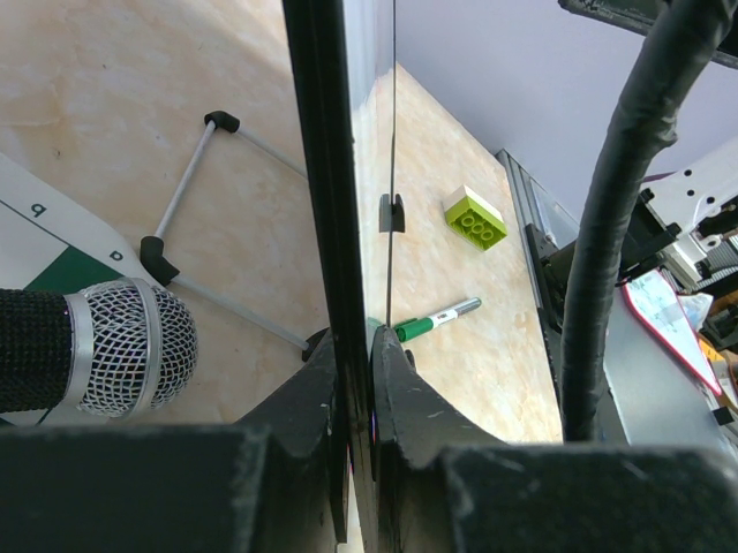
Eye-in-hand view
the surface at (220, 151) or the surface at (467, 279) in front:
The surface at (220, 151)
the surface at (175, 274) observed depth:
244 mm
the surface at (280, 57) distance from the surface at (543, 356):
396 mm
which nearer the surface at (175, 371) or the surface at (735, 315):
The surface at (175, 371)
